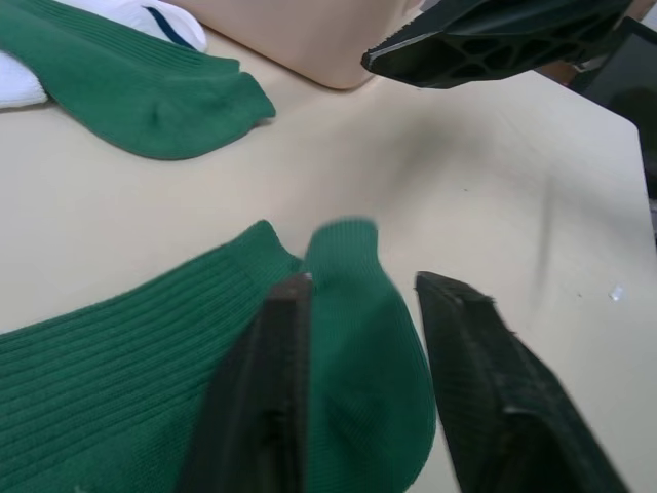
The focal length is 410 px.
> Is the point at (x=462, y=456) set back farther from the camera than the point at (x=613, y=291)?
No.
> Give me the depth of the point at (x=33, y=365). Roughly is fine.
The z-distance from the camera to the point at (x=33, y=365) is 100 mm.
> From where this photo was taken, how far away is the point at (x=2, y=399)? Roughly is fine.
The camera is separated from the point at (x=2, y=399) by 93 mm.
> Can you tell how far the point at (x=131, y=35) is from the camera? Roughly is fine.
The depth at the point at (x=131, y=35) is 217 mm.
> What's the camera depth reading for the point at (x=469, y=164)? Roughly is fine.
The point at (x=469, y=164) appears at a camera distance of 265 mm.
